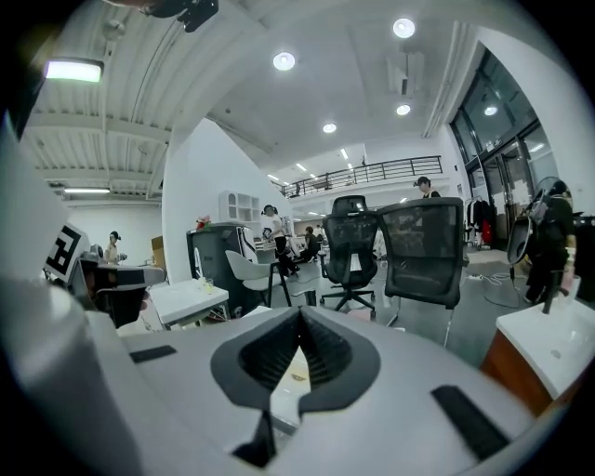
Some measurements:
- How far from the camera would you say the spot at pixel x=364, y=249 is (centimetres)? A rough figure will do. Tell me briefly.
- In camera coordinates, the spot at pixel x=364, y=249 has a depth of 125 centimetres.
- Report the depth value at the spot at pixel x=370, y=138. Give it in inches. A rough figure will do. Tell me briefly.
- Looking through the camera, the spot at pixel x=370, y=138 is about 205 inches away.
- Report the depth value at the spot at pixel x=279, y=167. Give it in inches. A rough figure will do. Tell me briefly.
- The depth of the spot at pixel x=279, y=167 is 290 inches.
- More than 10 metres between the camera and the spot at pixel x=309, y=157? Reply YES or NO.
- NO
